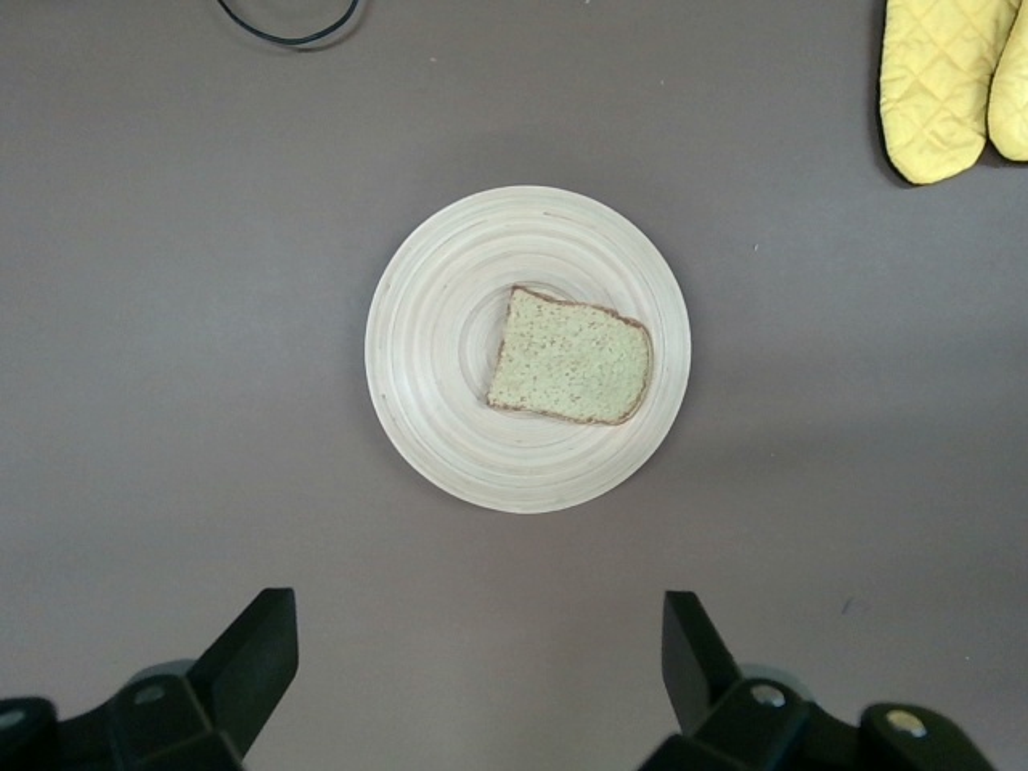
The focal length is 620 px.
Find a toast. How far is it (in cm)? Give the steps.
Position in the image: (569, 355)
Edges: (501, 346), (650, 381)
Apparent size = sqrt((650 - 501)^2 + (381 - 346)^2) = 153 px
Physical size: about 14.3 cm
Depth = focal length * physical size / apparent size = 620 * 14.3 / 153 = 57.9 cm
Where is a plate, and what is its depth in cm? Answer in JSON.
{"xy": [431, 355], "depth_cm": 60.4}
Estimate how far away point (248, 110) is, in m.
0.592
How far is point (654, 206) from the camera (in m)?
0.604
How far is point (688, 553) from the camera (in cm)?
63.5
